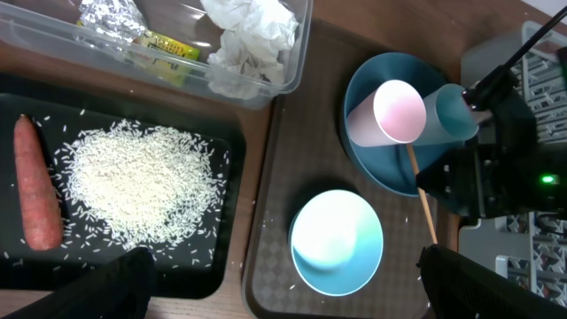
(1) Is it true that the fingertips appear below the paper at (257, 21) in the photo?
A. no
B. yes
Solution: B.
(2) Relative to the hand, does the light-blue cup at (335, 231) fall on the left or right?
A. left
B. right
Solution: B.
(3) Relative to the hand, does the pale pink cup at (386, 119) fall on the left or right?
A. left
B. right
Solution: B.
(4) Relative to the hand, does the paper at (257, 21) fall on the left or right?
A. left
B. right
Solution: A.
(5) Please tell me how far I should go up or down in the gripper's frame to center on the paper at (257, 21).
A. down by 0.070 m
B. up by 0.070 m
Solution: B.
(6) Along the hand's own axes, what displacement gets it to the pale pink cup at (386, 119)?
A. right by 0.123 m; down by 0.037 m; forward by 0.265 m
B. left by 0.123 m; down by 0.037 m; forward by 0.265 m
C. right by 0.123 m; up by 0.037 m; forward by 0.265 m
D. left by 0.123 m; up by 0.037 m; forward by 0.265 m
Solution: A.
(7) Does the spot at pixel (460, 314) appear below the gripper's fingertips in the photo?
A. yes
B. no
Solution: A.
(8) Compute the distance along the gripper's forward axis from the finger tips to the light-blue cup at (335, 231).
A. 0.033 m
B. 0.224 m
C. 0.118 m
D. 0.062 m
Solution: B.
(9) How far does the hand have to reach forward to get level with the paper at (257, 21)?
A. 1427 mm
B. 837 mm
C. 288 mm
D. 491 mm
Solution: C.
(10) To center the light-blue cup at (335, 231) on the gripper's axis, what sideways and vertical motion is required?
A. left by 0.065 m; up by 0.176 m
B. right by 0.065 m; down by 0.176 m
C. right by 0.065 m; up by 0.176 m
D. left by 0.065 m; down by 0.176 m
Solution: B.
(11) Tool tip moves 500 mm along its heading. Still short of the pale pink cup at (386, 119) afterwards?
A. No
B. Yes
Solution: A.
